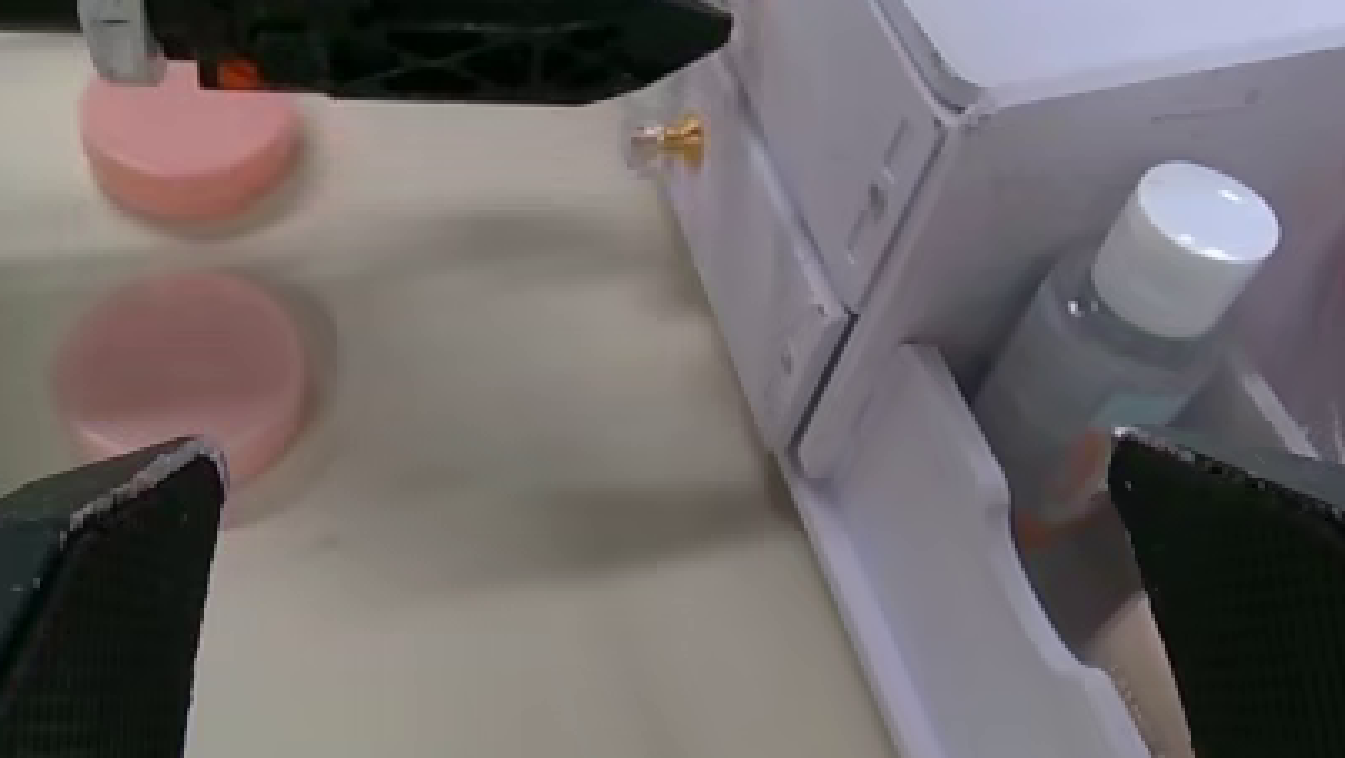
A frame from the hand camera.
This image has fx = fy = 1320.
Q: is the white cap located at (1193, 235) over 2 inches wide
A: no
Q: what depth is the white cap located at (1193, 235) at
(Unit: inches) Answer in a sentence.
A: The camera's distance to the white cap located at (1193, 235) comes out to 8 inches.
